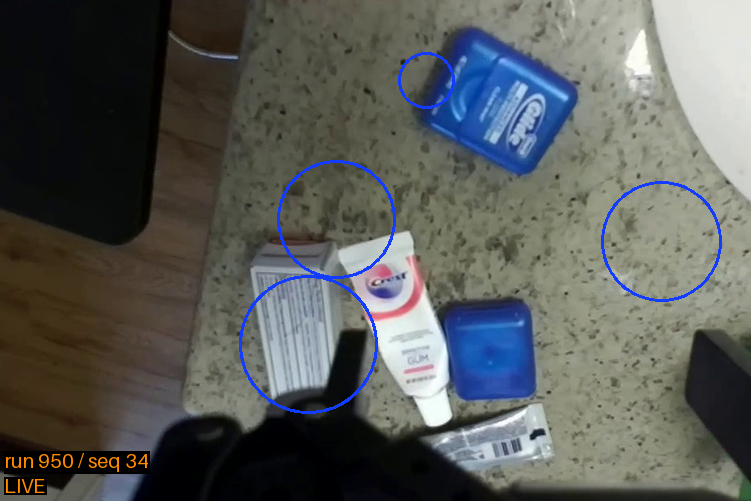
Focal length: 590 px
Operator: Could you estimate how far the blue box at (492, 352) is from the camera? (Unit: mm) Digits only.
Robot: 284
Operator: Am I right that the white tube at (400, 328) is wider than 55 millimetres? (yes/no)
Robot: no
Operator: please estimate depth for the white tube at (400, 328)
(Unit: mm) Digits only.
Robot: 294
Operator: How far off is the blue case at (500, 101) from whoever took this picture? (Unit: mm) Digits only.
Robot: 227
